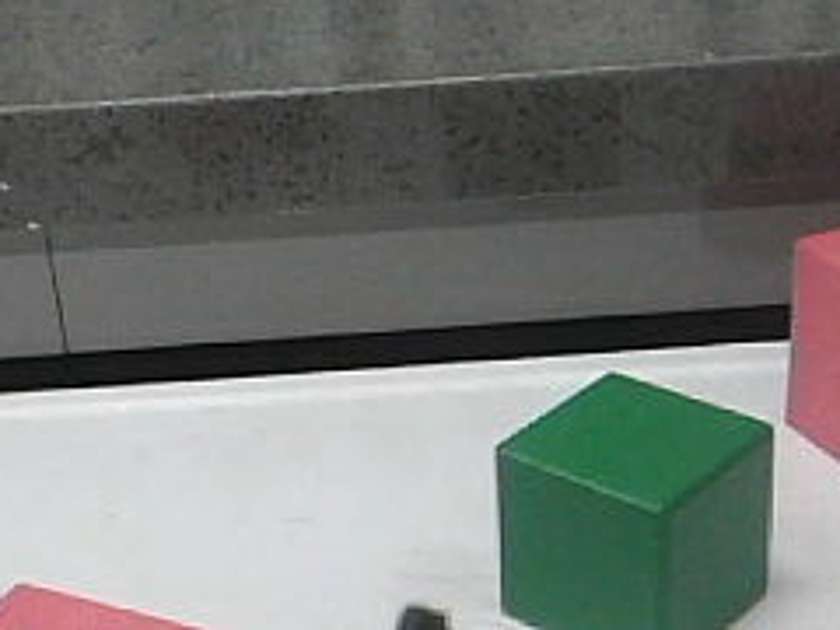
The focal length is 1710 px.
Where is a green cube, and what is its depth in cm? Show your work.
Location: (631, 488)
Edges: (502, 526), (768, 526)
Apparent span = 768 - 502 = 266 px
Real span ~ 6.3 cm
Depth = focal length * real span / apparent span = 1710 * 6.3 / 266 = 40.5 cm
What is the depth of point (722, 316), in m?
0.543
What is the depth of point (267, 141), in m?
0.506
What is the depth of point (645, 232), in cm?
52.9
